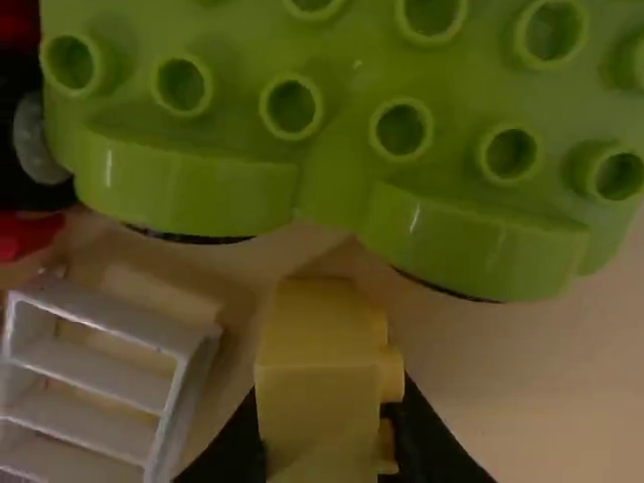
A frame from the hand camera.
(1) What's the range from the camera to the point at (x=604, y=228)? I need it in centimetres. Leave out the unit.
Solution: 6.0
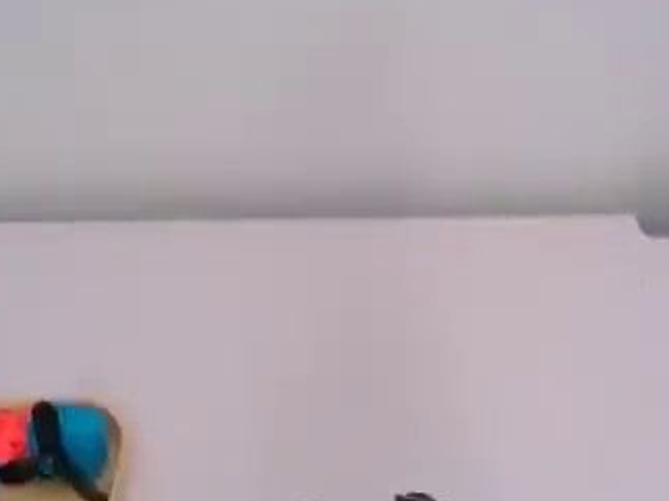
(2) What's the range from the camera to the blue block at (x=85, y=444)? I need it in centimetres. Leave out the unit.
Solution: 38.7
